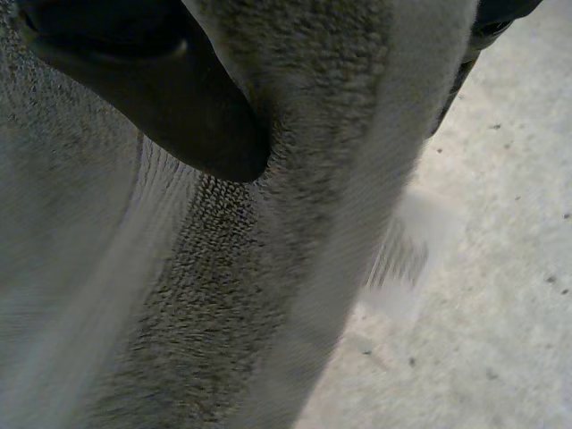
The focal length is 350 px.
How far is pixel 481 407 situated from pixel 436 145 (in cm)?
39.7

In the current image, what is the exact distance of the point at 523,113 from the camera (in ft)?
1.973

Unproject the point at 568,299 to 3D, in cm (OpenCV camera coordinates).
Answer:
(41.4, 12.8, 50.4)

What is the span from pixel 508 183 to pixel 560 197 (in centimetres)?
7.9

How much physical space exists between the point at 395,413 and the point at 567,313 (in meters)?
0.287

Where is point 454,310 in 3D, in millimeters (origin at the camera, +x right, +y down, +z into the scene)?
(252, 145, 513)

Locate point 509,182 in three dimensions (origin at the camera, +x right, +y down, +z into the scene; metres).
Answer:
(0.369, -0.047, 0.568)

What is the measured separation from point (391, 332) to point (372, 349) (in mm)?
37

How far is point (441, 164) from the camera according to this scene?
1.934 feet

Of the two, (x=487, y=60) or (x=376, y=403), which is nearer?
(x=376, y=403)

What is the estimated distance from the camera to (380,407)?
0.471m

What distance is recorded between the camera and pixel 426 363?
491 mm

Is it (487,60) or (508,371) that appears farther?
(487,60)

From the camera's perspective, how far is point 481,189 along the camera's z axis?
0.571 meters

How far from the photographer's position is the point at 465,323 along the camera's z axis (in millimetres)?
506

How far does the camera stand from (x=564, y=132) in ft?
1.913

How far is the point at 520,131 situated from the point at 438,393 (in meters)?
0.444

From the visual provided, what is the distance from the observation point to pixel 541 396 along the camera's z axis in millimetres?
466

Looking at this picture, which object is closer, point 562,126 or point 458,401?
point 458,401

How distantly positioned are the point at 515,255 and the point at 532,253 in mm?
25

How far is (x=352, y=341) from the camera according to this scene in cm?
50.6
